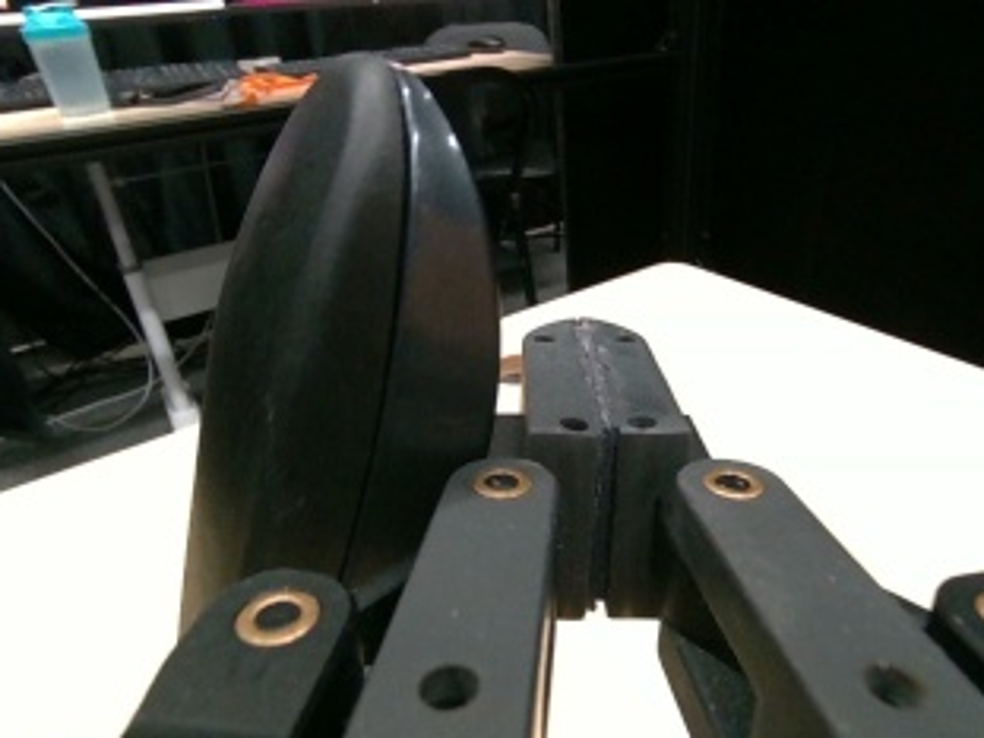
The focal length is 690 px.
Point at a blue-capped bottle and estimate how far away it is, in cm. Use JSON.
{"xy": [61, 61], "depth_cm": 107.1}
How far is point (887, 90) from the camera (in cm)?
104.4
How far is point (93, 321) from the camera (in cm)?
180.2
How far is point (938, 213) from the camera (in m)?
1.034
